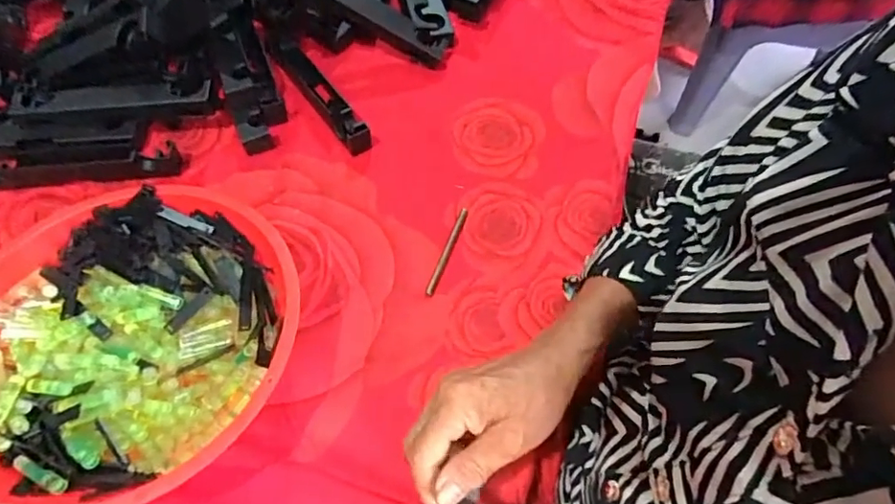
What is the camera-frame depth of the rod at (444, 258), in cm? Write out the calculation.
Opposite edges: (466, 208), (427, 297)
Physical size across the line of sight ≈ 8.8 cm
Size in the image = √((466 - 427)² + (297 - 208)²) = 97 px
Focal length ≈ 550 px
Distance = focal length × physical size / size in the image = 550 × 8.8 / 97 = 49.9 cm
